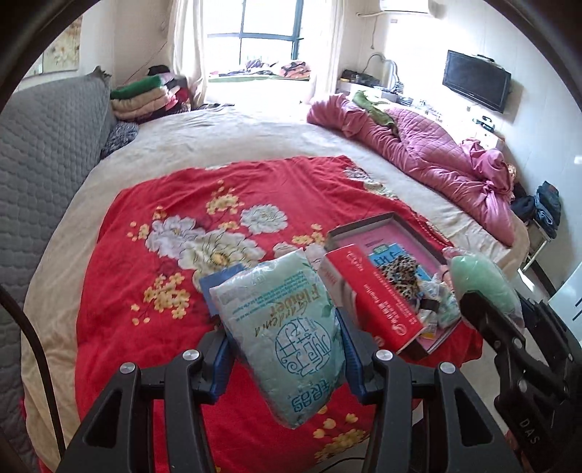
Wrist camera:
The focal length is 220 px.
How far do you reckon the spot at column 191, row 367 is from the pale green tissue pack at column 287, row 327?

4.3 cm.

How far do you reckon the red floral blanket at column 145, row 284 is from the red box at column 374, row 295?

39.6 cm.

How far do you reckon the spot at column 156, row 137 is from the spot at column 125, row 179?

50.6 cm.

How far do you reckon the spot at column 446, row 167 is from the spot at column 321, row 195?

64.3 cm.

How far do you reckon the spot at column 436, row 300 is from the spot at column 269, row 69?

333.4 cm.

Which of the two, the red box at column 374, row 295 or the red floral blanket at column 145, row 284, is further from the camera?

The red floral blanket.

